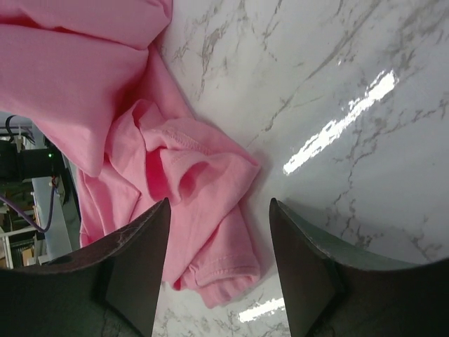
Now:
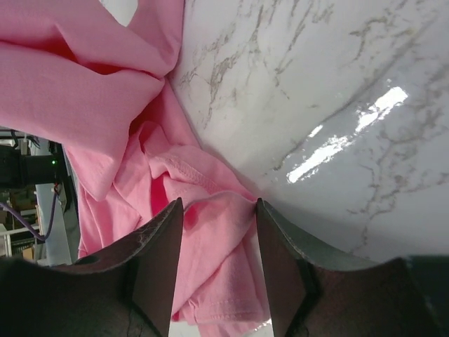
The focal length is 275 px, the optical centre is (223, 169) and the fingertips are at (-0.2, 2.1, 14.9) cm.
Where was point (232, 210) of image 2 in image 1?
[228, 172]
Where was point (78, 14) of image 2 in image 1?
out of view
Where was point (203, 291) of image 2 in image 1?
[203, 255]
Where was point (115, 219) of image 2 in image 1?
[114, 200]
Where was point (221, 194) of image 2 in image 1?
[217, 157]
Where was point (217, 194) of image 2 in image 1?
[214, 156]
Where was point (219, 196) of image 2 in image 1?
[215, 159]
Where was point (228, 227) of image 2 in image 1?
[225, 189]
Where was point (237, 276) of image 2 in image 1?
[234, 233]
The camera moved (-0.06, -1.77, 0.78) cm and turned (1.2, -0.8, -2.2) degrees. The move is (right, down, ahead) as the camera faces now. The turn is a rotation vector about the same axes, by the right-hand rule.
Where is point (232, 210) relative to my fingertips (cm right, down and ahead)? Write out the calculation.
In image 1: (228, 172)
Lens distortion: small
Corrected for the turn = (228, 172) rotated by (-1.2, 0.8, 2.2) degrees = (232, 178)
Shift in y = 178 − 210 = -32 px
Pixels from centre = 178 − 169 = 9 px
Depth = (focal length × move down − pixels from centre × move ahead) / shift = (275 × (-1.77) − 9 × 0.78) / (-32) = (-486.75 − 7.02) / (-32) = -493.77 / (-32) = 15.4 cm
Right of the camera = (x − centre x) × depth / focal length = (232 − 223) × 15.4 / 275 = 0.5 cm
Down from the camera = (y − centre y) × depth / focal length = (210 − 169) × 15.4 / 275 = 2.3 cm
Offset = (right, down, depth) − fingertips = (0.5, 2.3, 15.4) − (-0.2, 2.1, 14.9) = (0.7, 0.2, 0.5) cm
Is that point where the fingertips would close? yes
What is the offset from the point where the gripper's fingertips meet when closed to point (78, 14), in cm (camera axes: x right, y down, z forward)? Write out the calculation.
In image 1: out of view, so can't triangulate
Depth ≈ 17.0 cm
Right of the camera = (x − centre x) × depth / focal length = (78 − 223) × 17.0 / 275 = -9.0 cm
Down from the camera = (y − centre y) × depth / focal length = (14 − 169) × 17.0 / 275 = -9.6 cm
Offset = (right, down, depth) − fingertips = (-9.0, -9.6, 17.0) − (-0.2, 2.1, 14.9) = (-8.8, -11.7, 2.1) cm
Is that point where the fingertips would close? no
